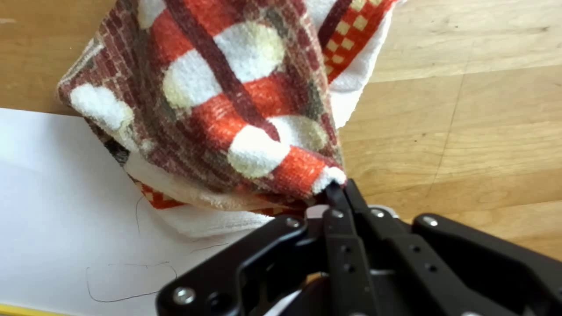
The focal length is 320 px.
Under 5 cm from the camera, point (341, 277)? no
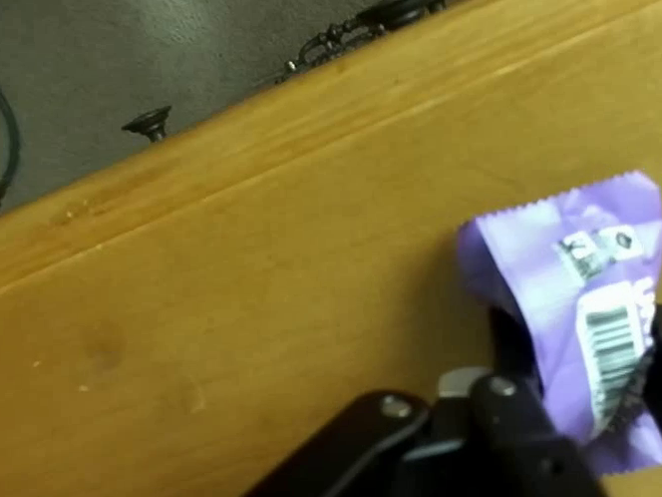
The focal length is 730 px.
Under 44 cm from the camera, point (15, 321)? yes
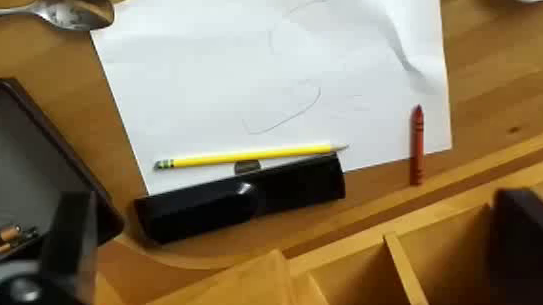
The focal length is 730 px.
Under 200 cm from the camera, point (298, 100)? yes
